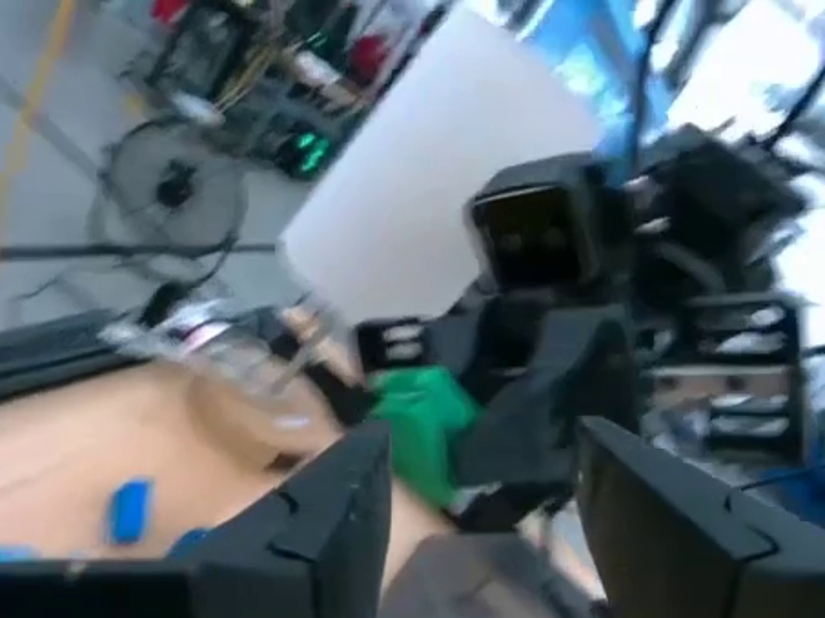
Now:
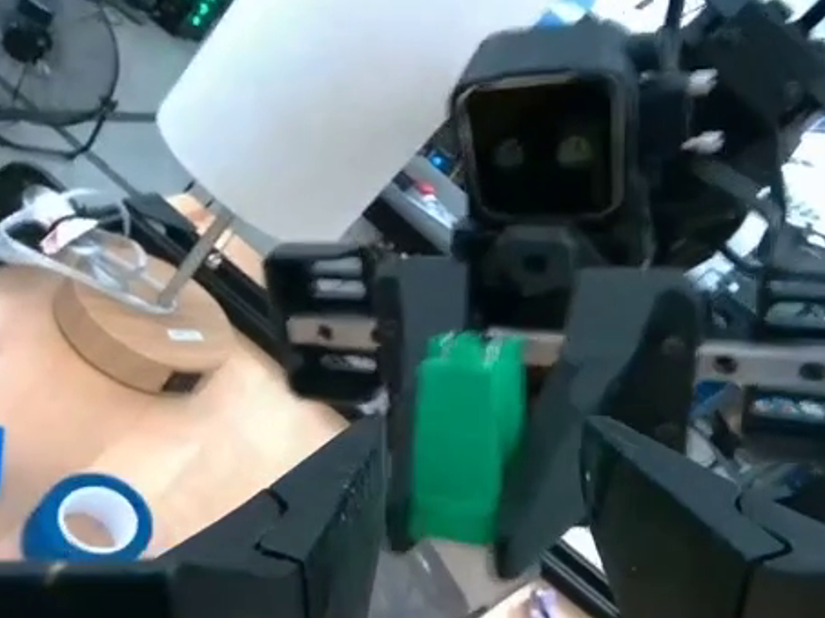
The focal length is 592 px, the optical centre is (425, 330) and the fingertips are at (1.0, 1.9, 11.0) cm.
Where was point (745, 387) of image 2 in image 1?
[709, 411]
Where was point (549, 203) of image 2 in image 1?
[545, 275]
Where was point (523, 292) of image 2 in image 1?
[525, 339]
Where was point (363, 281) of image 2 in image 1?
[419, 343]
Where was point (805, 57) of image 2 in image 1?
[753, 174]
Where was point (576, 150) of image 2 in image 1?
[556, 236]
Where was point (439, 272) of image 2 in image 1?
[459, 324]
